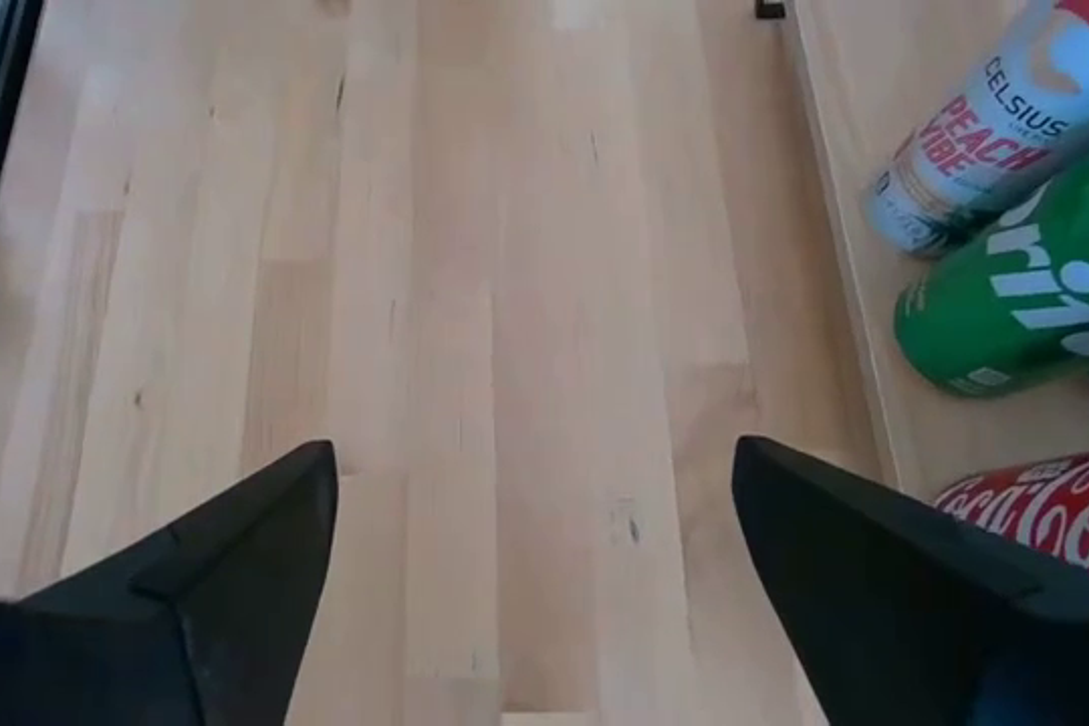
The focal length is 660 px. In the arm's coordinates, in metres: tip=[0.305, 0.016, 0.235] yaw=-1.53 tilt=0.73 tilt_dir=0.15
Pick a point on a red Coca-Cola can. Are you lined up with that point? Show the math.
Red Coca-Cola can: pixel (1041, 503)
Where the gripper would land, going straight down: (533, 568)
Offset right in the image ≈ 0.170 m
Offset up in the image ≈ 0.012 m
Image right, in the arm's axes = (cos(yaw), sin(yaw)) = (cos(-1.53), sin(-1.53)) = (0.041, -0.999)
Image up, in the arm's axes = (-sin(yaw), cos(yaw)) = (0.999, 0.041)
Move = offset right × image right + offset up × image up = 0.170 × (0.041, -0.999) + 0.012 × (0.999, 0.041) = (0.019, -0.169) m
Goal = tip + move = (0.305, 0.016) + (0.019, -0.169) = (0.324, -0.153) m
Distance to move = √(0.019² + (-0.169)²) = 0.170 m
Lined up (within 0.02 m)? 0.170 ≥ 0.02, so no
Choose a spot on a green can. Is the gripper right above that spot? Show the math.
Green can: pixel (1005, 319)
Where the gripper would land, going straight down: (533, 568)
Offset right in the image ≈ 0.177 m
Offset up in the image ≈ 0.080 m
Image right, in the arm's axes = (cos(yaw), sin(yaw)) = (cos(-1.53), sin(-1.53)) = (0.041, -0.999)
Image up, in the arm's axes = (-sin(yaw), cos(yaw)) = (0.999, 0.041)
Move = offset right × image right + offset up × image up = 0.177 × (0.041, -0.999) + 0.080 × (0.999, 0.041) = (0.087, -0.174) m
Goal = tip + move = (0.305, 0.016) + (0.087, -0.174) = (0.392, -0.158) m
Distance to move = √(0.087² + (-0.174)²) = 0.195 m
Lined up (within 0.02 m)? 0.195 ≥ 0.02, so no
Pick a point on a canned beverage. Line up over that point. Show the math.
Canned beverage: pixel (1023, 119)
Where the gripper would land, going straight down: (533, 568)
Offset right in the image ≈ 0.181 m
Offset up in the image ≈ 0.144 m
Image right, in the arm's axes = (cos(yaw), sin(yaw)) = (cos(-1.53), sin(-1.53)) = (0.041, -0.999)
Image up, in the arm's axes = (-sin(yaw), cos(yaw)) = (0.999, 0.041)
Move = offset right × image right + offset up × image up = 0.181 × (0.041, -0.999) + 0.144 × (0.999, 0.041) = (0.151, -0.175) m
Goal = tip + move = (0.305, 0.016) + (0.151, -0.175) = (0.456, -0.159) m
Distance to move = √(0.151² + (-0.175)²) = 0.231 m
Lined up before the move (within 0.02 m)? 0.231 ≥ 0.02, so no
